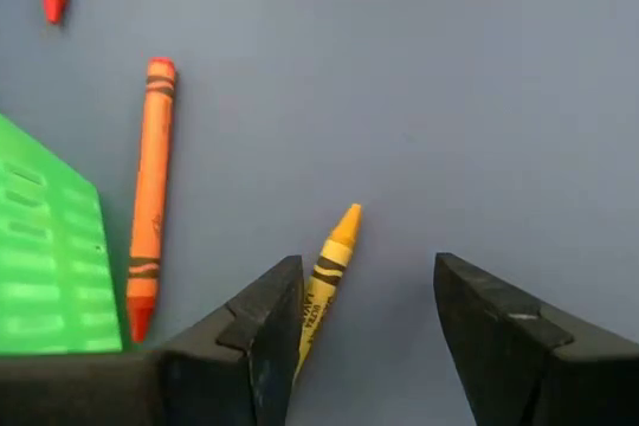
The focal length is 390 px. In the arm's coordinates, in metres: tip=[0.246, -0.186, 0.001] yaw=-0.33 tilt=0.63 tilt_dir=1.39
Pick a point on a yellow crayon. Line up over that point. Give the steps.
Yellow crayon: pixel (331, 266)
Going straight down, the gripper lands at: (368, 279)
Error right in the picture ≈ -0.010 m
Error up in the picture ≈ 0.004 m
Picture right, in the arm's axes = (cos(yaw), sin(yaw)) = (cos(-0.33), sin(-0.33)) = (0.946, -0.324)
Picture up, in the arm's axes = (-sin(yaw), cos(yaw)) = (0.324, 0.946)
Move = error right · picture right + error up · picture up = -0.010 · (0.946, -0.324) + 0.004 · (0.324, 0.946) = (-0.008, 0.007) m
Target = tip + move = (0.246, -0.186) + (-0.008, 0.007) = (0.238, -0.179) m
Distance to move = √((-0.008)² + 0.007²) = 0.011 m
Lined up to begin with (within 0.02 m)? 0.011 < 0.02, so yes
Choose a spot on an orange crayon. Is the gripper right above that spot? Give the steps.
Orange crayon: pixel (148, 188)
Going straight down, the gripper lands at: (368, 279)
Error right in the picture ≈ -0.070 m
Error up in the picture ≈ 0.029 m
Picture right, in the arm's axes = (cos(yaw), sin(yaw)) = (cos(-0.33), sin(-0.33)) = (0.946, -0.324)
Picture up, in the arm's axes = (-sin(yaw), cos(yaw)) = (0.324, 0.946)
Move = error right · picture right + error up · picture up = -0.070 · (0.946, -0.324) + 0.029 · (0.324, 0.946) = (-0.057, 0.050) m
Target = tip + move = (0.246, -0.186) + (-0.057, 0.050) = (0.189, -0.136) m
Distance to move = √((-0.057)² + 0.050²) = 0.076 m
Lined up (within 0.02 m)? 0.076 ≥ 0.02, so no
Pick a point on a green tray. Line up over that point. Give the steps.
Green tray: pixel (25, 247)
Going straight down, the gripper lands at: (368, 279)
Error right in the picture ≈ -0.077 m
Error up in the picture ≈ 0.004 m
Picture right, in the arm's axes = (cos(yaw), sin(yaw)) = (cos(-0.33), sin(-0.33)) = (0.946, -0.324)
Picture up, in the arm's axes = (-sin(yaw), cos(yaw)) = (0.324, 0.946)
Move = error right · picture right + error up · picture up = -0.077 · (0.946, -0.324) + 0.004 · (0.324, 0.946) = (-0.072, 0.029) m
Target = tip + move = (0.246, -0.186) + (-0.072, 0.029) = (0.174, -0.157) m
Distance to move = √((-0.072)² + 0.029²) = 0.078 m
Lined up to begin with (within 0.02 m)? 0.078 ≥ 0.02, so no
